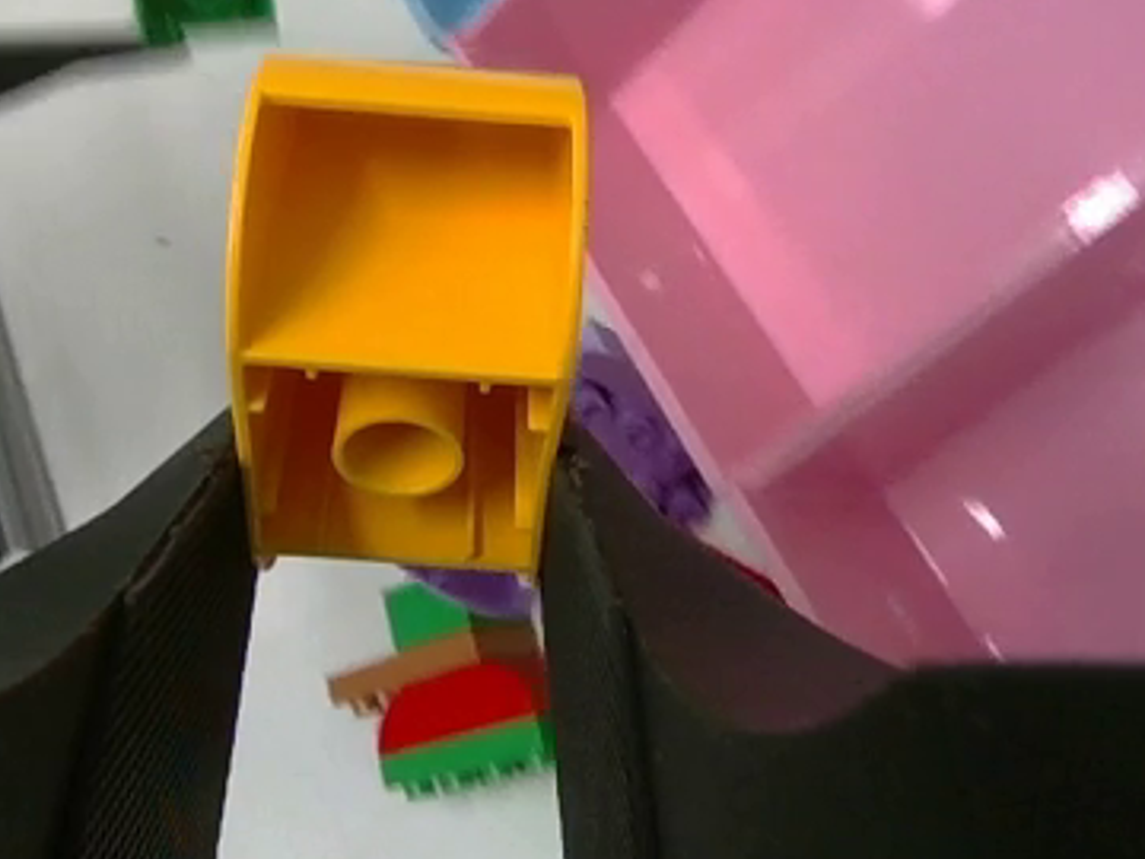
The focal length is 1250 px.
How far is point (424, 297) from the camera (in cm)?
12.3
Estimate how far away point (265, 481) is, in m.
0.134
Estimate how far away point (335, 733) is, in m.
0.441
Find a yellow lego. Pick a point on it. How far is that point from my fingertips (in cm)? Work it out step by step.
Where the fingertips would meet: pixel (402, 434), depth ~ 14.9 cm
Yellow lego: pixel (408, 214), depth ~ 12.5 cm
Ahead = object depth - fingertip depth = 12.5 - 14.9 = -2.4 cm
Right of the fingertips ~ 0.2 cm
Down from the fingertips ~ -2.5 cm
Total distance = sqrt(ahead**2 + right**2 + down**2) = sqrt((-2.4)**2 + 0.2**2 + (-2.5)**2) = 3.5 cm
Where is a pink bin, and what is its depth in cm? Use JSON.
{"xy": [1032, 179], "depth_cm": 30.8}
